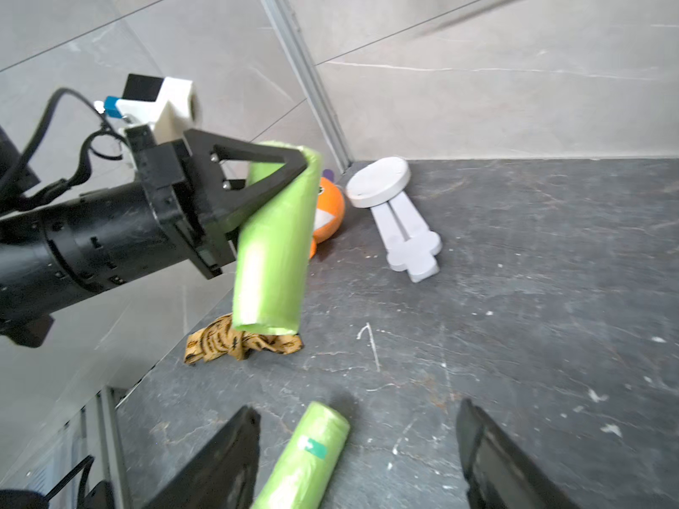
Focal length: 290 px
> Which way is the light green soft plastic roll at (271, 264) from the hand, and how far along each of the hand's axes (centimetres)? Format: JSON Use signs: + is right and up and forward.
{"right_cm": -6.0, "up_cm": 0.1, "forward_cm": 9.8}
